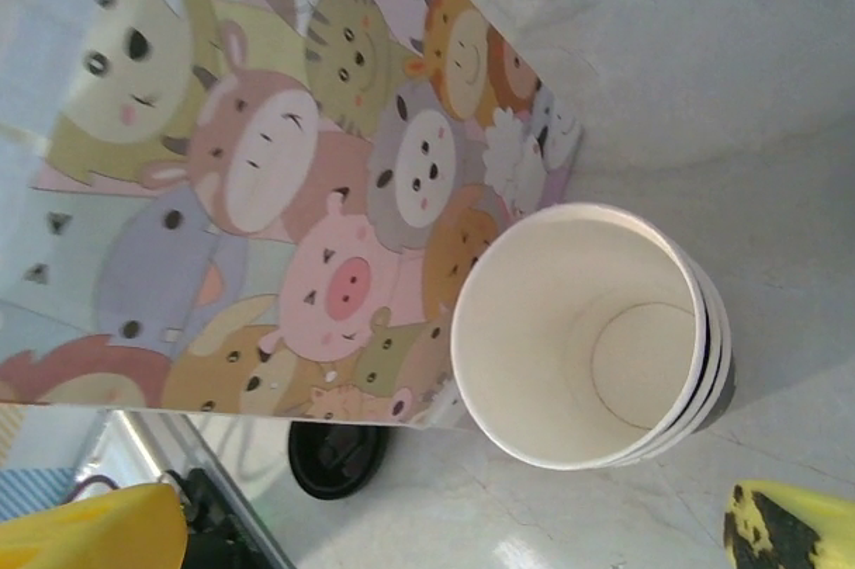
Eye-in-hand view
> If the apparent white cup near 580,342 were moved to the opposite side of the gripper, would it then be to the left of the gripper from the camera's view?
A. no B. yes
B
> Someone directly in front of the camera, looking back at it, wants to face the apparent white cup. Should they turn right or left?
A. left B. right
A
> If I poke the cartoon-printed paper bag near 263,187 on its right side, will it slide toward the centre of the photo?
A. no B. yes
A
